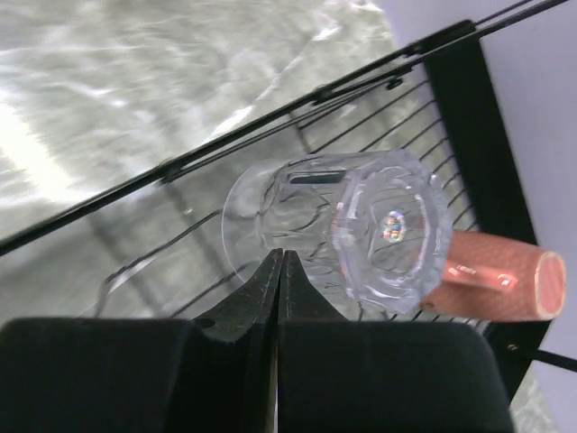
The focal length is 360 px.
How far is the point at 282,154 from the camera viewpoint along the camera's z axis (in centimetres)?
24.7

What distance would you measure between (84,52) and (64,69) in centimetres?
1.4

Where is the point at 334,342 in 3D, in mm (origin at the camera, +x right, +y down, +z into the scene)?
(4, 12, 33)

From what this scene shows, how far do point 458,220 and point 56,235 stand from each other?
0.33 meters

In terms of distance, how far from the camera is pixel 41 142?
170mm

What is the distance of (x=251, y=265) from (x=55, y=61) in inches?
6.00

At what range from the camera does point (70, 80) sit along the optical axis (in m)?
0.18

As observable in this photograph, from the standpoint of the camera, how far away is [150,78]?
0.654ft

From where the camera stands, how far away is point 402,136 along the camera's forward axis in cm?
31.7

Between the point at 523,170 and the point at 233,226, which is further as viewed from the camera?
the point at 523,170

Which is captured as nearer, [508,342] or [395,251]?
[395,251]

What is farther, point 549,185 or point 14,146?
point 549,185

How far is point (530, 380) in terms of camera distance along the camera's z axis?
1.470 feet

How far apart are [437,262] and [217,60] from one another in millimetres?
176

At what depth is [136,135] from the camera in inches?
7.66

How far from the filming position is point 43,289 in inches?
6.67

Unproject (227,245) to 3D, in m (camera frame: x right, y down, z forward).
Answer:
(-0.042, 0.019, 0.222)
